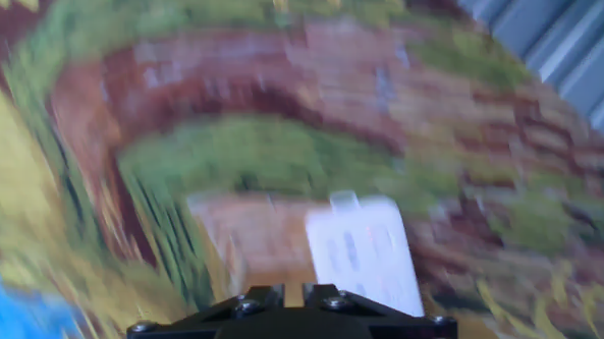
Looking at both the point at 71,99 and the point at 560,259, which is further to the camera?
the point at 560,259

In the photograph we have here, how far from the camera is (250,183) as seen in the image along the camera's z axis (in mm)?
376

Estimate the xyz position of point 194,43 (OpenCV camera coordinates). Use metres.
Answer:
(-0.087, -0.102, 0.371)

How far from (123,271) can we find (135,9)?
0.210 metres

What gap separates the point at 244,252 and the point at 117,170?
0.400 ft

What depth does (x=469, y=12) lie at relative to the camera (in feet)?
1.257

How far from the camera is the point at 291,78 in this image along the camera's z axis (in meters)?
0.376

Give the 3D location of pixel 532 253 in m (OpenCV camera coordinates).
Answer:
(0.194, 0.071, 0.391)

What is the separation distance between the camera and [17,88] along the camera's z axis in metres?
0.364

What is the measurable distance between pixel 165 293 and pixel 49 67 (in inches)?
7.97

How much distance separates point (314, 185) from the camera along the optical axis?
0.379m

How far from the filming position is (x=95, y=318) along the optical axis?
0.371 m

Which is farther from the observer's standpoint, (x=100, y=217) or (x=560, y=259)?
(x=560, y=259)

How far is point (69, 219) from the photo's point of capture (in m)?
0.368

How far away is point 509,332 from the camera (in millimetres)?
392

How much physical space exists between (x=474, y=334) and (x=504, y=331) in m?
0.026

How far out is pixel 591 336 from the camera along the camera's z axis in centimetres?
39.7

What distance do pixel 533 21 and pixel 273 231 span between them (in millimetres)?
279

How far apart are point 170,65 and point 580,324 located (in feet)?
1.333

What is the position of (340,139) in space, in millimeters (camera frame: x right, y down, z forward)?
(32, -24, 379)
